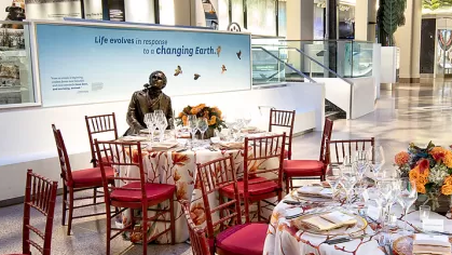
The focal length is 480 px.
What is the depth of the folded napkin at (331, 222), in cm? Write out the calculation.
Edges: (298, 226), (358, 217)
Real size ≈ 27.2 cm
Size in the image = √((358 - 298)² + (226 - 217)²) = 61 px
Depth = focal length × real size / size in the image = 480 × 27.2 / 61 = 214.0 cm
